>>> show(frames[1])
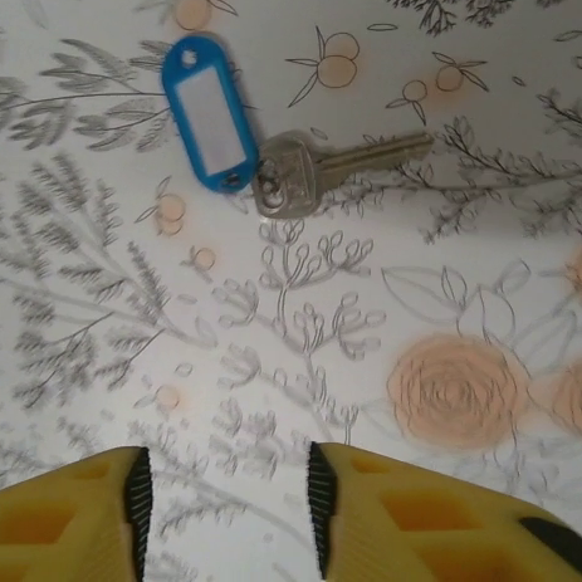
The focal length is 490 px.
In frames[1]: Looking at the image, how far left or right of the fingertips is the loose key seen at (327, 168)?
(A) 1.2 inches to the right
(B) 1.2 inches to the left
A
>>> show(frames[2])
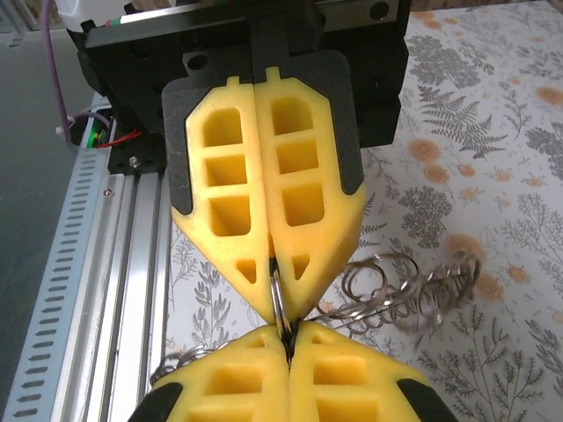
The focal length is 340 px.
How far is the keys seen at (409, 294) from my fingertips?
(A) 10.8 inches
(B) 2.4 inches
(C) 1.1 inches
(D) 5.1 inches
A
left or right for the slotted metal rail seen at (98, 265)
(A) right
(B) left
B
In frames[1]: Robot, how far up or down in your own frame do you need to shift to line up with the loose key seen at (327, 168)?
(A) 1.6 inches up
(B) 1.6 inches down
A
